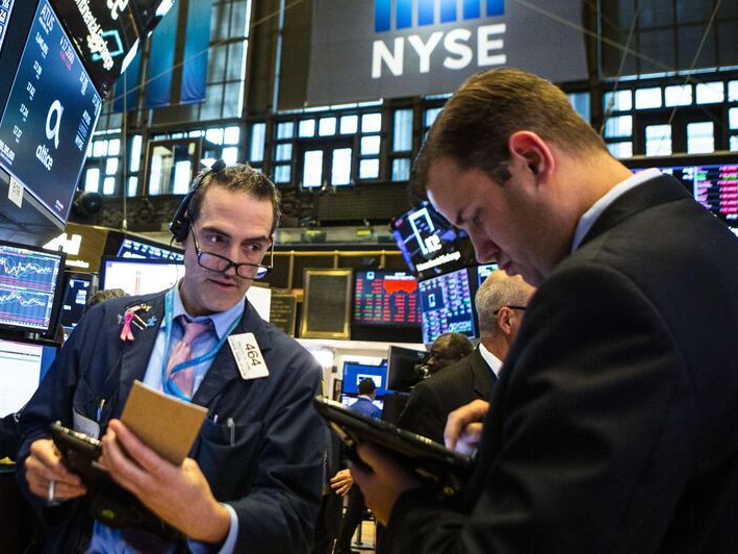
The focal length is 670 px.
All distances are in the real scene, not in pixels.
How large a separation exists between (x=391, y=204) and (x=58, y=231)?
1095 cm

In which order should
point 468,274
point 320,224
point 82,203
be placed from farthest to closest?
1. point 320,224
2. point 82,203
3. point 468,274

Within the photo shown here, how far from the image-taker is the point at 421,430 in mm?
2828

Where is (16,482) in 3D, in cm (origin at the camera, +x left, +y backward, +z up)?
(101, -191, -59)

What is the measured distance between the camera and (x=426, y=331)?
20.7ft

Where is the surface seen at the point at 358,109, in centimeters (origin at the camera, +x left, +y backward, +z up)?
(25, -1591, 400)

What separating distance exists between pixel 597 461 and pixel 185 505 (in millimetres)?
815

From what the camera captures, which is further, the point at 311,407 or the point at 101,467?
the point at 311,407

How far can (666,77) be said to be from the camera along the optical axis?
536 inches

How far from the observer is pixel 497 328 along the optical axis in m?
3.02

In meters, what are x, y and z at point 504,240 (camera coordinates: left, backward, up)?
(-0.23, -1.13, 0.06)

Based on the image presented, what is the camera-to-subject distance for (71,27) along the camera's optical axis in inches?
128

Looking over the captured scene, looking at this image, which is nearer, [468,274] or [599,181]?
[599,181]

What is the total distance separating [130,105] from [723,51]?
13.2 m

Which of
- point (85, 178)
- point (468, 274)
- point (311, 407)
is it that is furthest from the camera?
point (85, 178)

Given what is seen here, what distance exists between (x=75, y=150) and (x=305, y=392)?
8.66 ft

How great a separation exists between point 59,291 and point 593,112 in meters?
13.0

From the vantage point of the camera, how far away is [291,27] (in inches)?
611

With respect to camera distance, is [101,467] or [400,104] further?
[400,104]

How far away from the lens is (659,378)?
77 cm

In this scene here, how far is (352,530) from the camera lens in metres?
5.11

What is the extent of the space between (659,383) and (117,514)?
43.5 inches

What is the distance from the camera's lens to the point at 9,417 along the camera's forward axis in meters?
2.19
